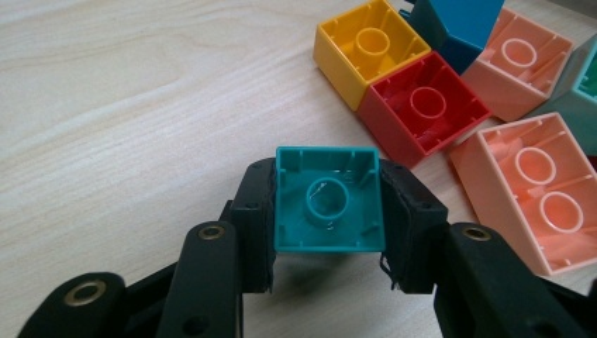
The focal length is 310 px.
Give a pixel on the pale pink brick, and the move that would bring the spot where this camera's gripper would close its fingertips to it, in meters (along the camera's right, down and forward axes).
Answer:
(537,190), offset (0.069, 0.000, -0.014)

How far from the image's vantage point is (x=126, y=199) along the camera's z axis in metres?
0.114

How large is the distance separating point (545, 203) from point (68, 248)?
16.4 centimetres

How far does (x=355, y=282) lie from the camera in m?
0.107

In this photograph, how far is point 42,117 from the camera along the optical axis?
125mm

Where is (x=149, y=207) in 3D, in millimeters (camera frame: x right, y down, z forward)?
(-55, 14, 114)

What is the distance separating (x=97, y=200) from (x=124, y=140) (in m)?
0.026

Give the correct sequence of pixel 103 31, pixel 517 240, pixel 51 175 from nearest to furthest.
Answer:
1. pixel 517 240
2. pixel 51 175
3. pixel 103 31

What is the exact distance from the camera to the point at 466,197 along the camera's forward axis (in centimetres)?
11.9

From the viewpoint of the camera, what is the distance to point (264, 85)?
0.133 meters

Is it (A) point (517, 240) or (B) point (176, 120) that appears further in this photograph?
(B) point (176, 120)

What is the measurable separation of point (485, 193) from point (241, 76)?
10.6cm

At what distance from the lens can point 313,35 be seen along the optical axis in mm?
143

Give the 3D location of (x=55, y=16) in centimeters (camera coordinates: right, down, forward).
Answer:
(-11.4, -7.2, 14.2)

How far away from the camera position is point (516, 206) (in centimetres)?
9.4

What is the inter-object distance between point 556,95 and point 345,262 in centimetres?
9.2

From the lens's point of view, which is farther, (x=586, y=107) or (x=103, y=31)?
(x=103, y=31)

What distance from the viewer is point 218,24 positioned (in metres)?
0.144
